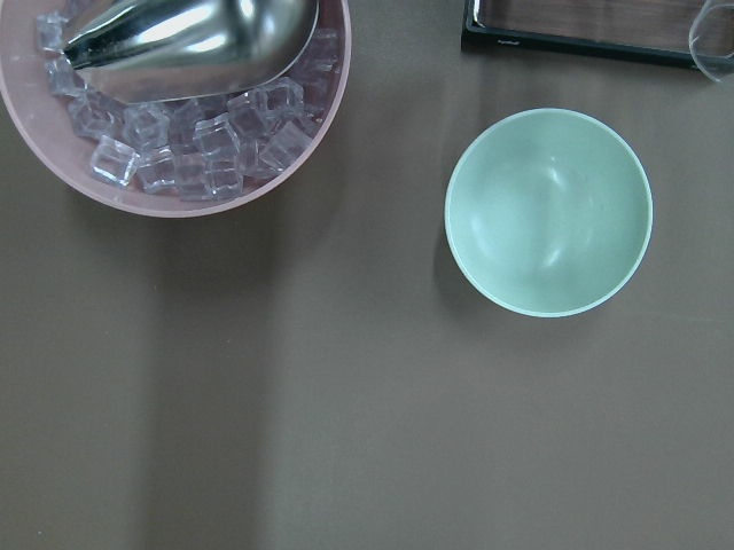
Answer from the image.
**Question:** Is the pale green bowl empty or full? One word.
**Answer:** Empty

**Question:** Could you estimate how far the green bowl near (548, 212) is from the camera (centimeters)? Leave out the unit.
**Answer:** 39.2

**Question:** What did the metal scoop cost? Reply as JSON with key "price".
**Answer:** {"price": "can't tell from the photo"}

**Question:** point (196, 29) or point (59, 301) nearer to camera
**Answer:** point (196, 29)

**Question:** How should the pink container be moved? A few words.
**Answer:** Keep it level to avoid spilling

